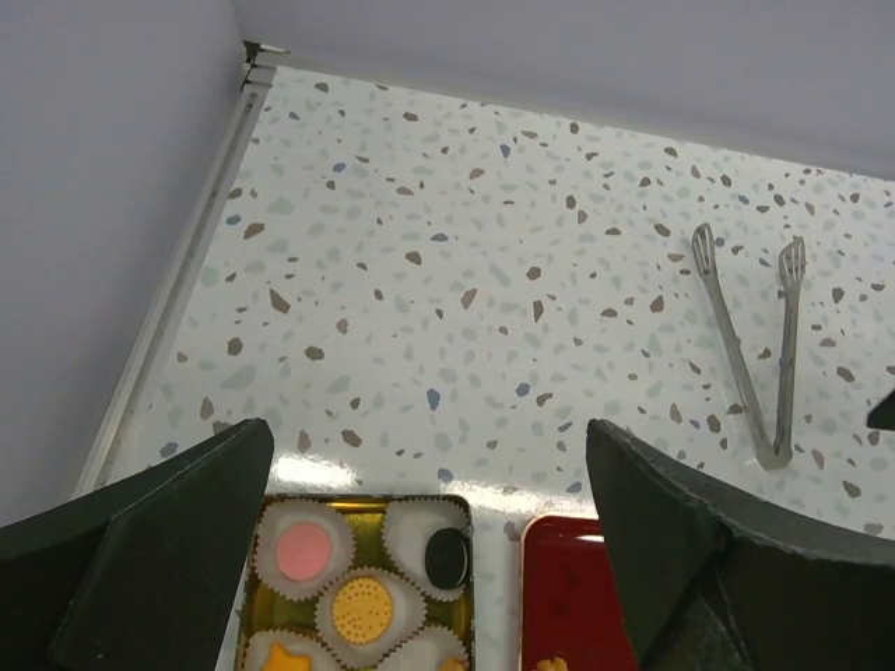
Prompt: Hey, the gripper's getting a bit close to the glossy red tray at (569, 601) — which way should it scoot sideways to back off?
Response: left

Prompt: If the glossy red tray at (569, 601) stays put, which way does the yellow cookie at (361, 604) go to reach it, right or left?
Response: right

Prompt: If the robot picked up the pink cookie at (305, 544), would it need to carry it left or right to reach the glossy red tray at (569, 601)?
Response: right

